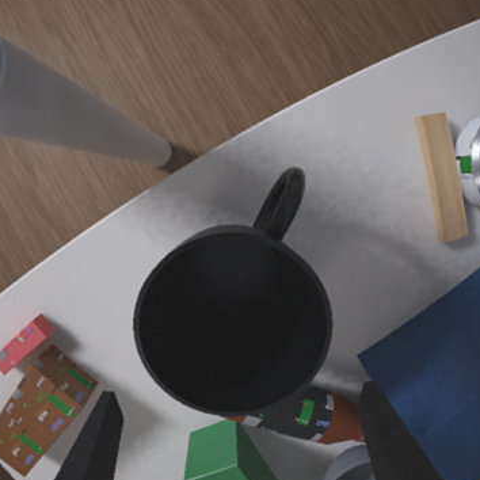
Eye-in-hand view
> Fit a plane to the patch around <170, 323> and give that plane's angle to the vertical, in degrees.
5°
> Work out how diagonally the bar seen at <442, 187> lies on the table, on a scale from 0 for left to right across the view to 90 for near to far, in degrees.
75°
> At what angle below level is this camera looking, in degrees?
81°
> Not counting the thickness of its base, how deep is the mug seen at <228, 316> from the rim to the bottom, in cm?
11 centimeters
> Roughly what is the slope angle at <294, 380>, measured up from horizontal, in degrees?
88°
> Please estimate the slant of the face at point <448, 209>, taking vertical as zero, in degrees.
89°
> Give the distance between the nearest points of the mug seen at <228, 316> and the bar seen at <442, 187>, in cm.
12 centimeters
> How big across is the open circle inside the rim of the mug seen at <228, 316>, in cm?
9 centimeters
